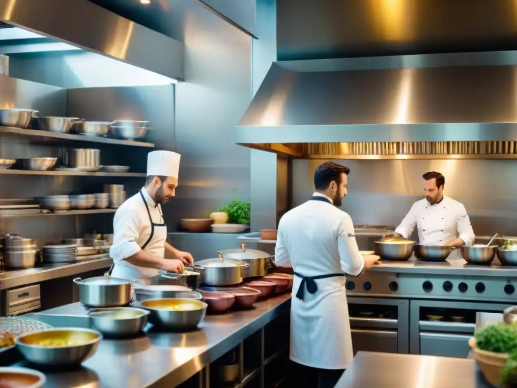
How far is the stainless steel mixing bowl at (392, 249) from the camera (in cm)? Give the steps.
Opposite edges: (374, 249), (413, 249)
Actual size ≈ 28.6 cm
Apparent size = 413 − 374 = 39 px
Focal length ≈ 680 px
Depth = focal length × actual size ÷ apparent size = 680 × 28.6 ÷ 39 = 498.7 cm
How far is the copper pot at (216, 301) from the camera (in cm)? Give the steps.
Opposite edges: (202, 299), (235, 300)
Actual size ≈ 17.4 cm
Apparent size = √((235 − 202)² + (300 − 299)²) = 33 px
Depth = focal length × actual size ÷ apparent size = 680 × 17.4 ÷ 33 = 358.5 cm
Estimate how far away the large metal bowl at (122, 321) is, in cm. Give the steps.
Opposite edges: (90, 323), (147, 320)
Actual size ≈ 25.1 cm
Apparent size = √((147 − 90)² + (323 − 320)²) = 57 px
Depth = focal length × actual size ÷ apparent size = 680 × 25.1 ÷ 57 = 299.4 cm
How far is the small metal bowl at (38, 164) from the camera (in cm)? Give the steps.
Opposite edges: (23, 163), (55, 163)
Actual size ≈ 27.0 cm
Apparent size = 55 − 23 = 32 px
Depth = focal length × actual size ÷ apparent size = 680 × 27.0 ÷ 32 = 573.8 cm
